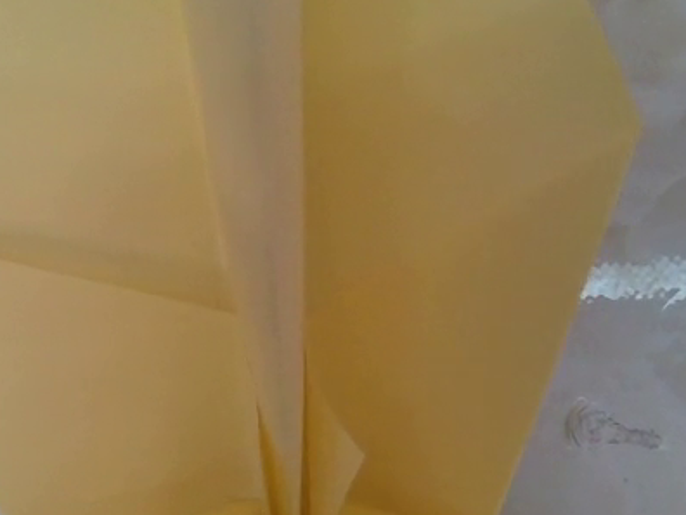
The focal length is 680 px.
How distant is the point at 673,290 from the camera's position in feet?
0.351

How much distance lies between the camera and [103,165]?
103 mm

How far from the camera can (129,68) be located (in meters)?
0.105

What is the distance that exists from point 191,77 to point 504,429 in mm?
73

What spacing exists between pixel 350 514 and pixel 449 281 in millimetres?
37

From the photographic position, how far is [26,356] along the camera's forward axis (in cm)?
10.3

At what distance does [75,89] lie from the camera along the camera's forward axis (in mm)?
104

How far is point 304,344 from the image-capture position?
0.101 metres

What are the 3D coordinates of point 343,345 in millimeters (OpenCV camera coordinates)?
(0, 13, 101)

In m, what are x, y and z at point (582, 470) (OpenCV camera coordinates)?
(0.037, 0.033, 0.106)

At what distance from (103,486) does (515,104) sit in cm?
8.7

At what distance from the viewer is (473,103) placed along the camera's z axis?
103 mm

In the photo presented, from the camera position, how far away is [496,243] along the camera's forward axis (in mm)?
104

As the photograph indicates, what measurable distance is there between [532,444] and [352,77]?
62 mm

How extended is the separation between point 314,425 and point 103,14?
71mm

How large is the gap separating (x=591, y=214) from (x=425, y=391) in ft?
0.121

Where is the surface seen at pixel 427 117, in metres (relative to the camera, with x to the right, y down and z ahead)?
(0.012, -0.021, 0.102)

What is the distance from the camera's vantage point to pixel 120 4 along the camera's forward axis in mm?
105
